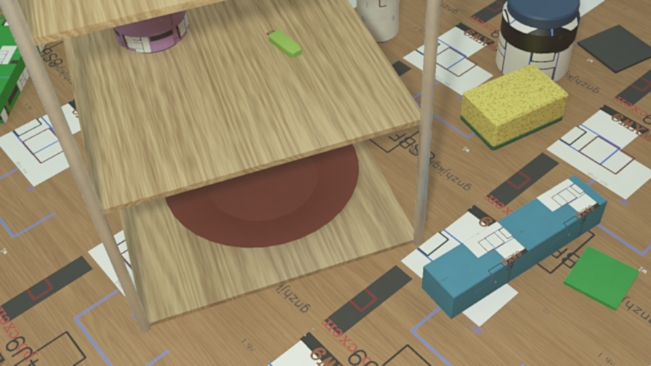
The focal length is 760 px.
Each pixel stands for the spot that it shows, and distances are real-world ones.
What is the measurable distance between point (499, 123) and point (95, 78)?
405 mm

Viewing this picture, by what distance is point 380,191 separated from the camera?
0.787 m

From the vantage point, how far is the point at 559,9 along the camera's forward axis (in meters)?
0.832

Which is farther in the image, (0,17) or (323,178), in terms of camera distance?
(0,17)

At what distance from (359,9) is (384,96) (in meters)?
0.323

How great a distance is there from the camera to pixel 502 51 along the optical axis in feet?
2.906

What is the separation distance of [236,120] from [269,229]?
14.9 cm

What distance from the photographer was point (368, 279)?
0.720 metres

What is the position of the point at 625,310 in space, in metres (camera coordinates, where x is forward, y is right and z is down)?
(0.683, 0.268, 0.114)

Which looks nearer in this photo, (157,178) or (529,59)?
(157,178)

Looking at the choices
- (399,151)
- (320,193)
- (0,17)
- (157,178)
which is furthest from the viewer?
(0,17)

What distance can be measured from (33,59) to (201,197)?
1.104 ft

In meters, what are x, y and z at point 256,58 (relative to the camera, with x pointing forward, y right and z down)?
(0.690, -0.062, -0.112)

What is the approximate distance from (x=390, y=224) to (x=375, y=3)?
300mm

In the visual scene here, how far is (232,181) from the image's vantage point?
0.800 meters

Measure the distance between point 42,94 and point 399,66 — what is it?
1.733 feet

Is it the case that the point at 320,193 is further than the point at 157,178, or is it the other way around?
the point at 320,193

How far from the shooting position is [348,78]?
66.4 centimetres

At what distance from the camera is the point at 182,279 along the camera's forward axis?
2.376 ft

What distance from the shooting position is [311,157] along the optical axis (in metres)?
0.818

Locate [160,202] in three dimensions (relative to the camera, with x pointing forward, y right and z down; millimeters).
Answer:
(791, -171, 21)

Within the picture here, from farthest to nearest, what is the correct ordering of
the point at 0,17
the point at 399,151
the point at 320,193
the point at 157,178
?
the point at 0,17 > the point at 399,151 > the point at 320,193 > the point at 157,178

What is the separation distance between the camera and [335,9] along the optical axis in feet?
2.410
